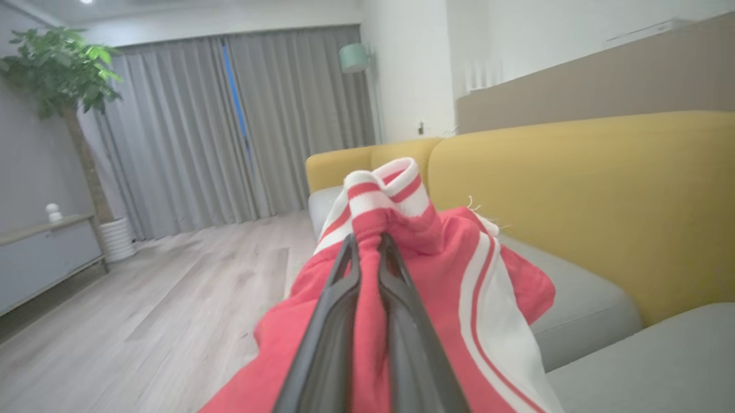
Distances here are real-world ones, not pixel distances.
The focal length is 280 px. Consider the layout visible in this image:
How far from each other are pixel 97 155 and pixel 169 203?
0.804 metres

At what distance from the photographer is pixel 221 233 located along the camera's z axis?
9.563ft

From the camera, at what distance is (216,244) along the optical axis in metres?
2.550

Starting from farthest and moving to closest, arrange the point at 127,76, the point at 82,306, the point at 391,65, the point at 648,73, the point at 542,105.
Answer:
the point at 127,76 → the point at 391,65 → the point at 82,306 → the point at 542,105 → the point at 648,73

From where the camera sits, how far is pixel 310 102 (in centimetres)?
328.6

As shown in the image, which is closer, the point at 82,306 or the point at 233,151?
the point at 82,306

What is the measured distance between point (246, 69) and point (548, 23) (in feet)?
9.609

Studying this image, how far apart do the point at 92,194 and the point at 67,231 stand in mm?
688

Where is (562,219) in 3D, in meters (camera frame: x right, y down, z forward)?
(0.524, 0.003, 0.744)

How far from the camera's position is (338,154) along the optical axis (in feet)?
8.634

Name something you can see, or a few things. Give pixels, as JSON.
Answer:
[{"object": "garment", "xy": [460, 287]}]

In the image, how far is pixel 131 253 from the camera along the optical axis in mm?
2506

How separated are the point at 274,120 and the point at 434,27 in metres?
2.129

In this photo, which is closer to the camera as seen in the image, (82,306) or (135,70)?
(82,306)

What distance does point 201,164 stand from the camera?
123.61 inches

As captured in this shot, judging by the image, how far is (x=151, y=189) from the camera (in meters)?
3.052

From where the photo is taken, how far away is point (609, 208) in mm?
619

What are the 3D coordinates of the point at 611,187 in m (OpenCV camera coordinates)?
(0.545, -0.070, 0.608)
